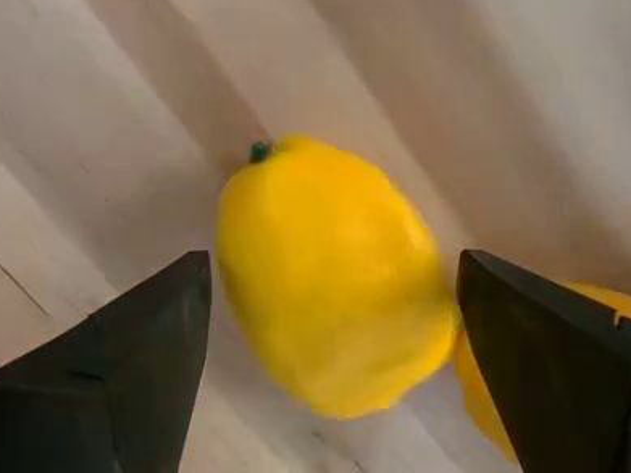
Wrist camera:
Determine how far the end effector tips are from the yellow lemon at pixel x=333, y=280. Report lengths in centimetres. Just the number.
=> 0.8
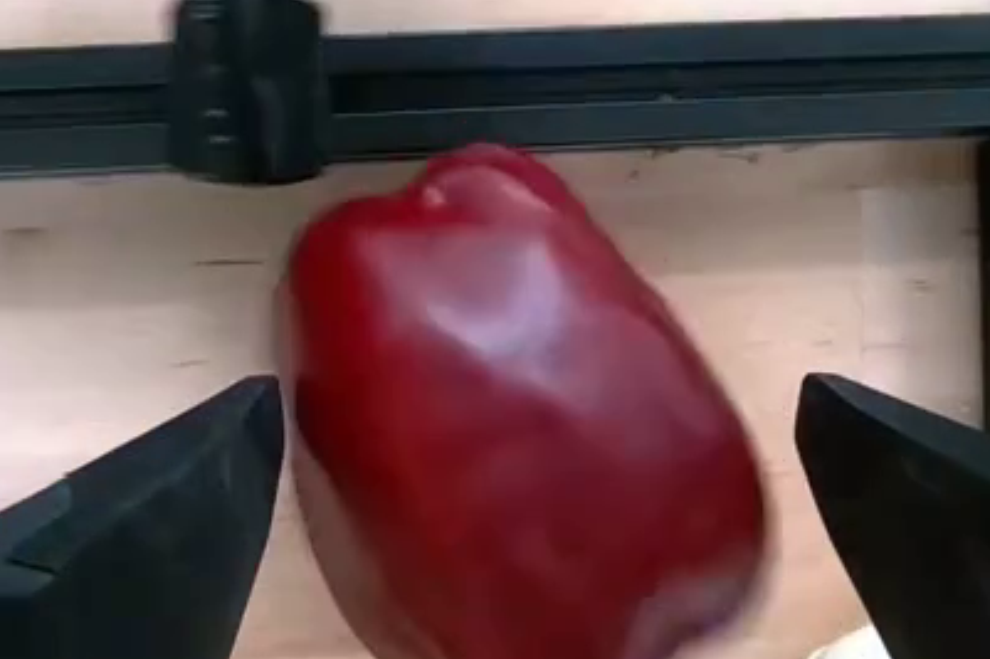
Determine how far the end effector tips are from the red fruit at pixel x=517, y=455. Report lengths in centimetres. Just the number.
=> 1.3
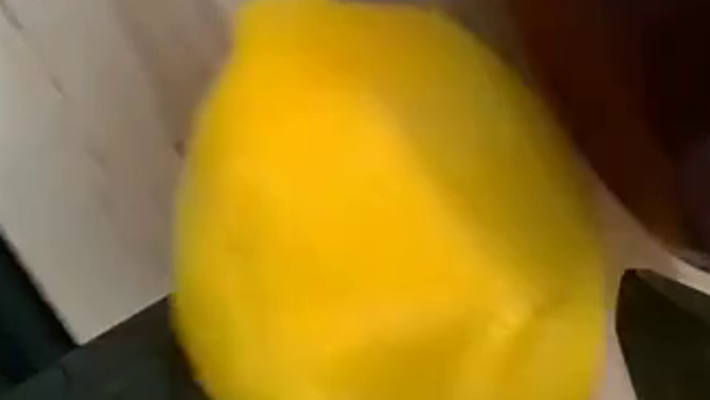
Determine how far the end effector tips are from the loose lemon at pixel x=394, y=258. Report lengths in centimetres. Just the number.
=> 3.5
